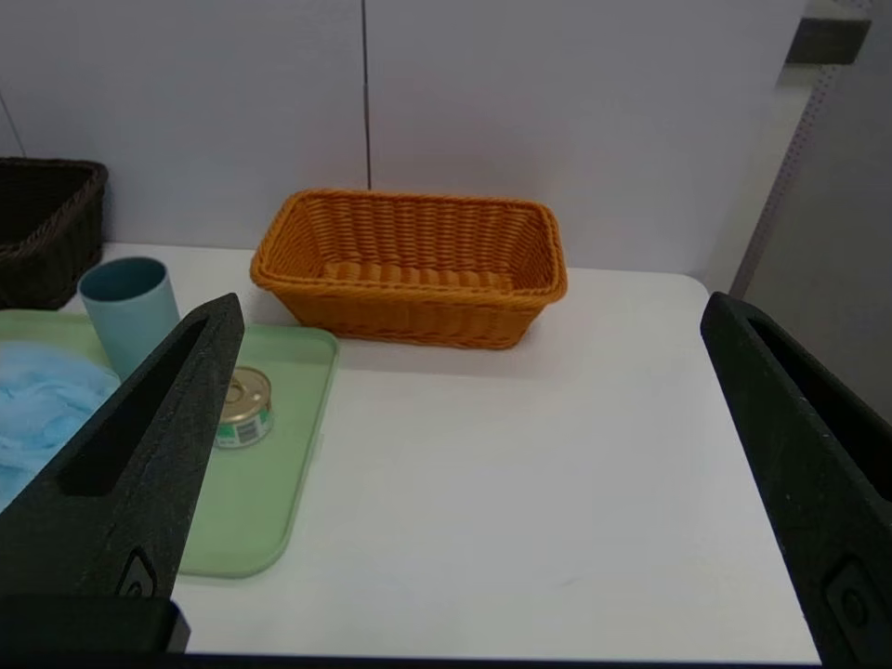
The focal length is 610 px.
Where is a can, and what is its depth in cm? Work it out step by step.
Pixel: (246, 419)
Opposite edges: (239, 448), (258, 370)
Apparent size = √((258 − 239)² + (448 − 370)²) = 80 px
Actual size ≈ 6.6 cm
Depth = focal length × actual size / apparent size = 610 × 6.6 / 80 = 50.3 cm
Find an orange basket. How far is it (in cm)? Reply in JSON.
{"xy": [390, 268], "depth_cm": 70.3}
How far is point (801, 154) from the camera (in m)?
0.663
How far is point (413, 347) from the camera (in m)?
0.599
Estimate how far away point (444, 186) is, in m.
0.675
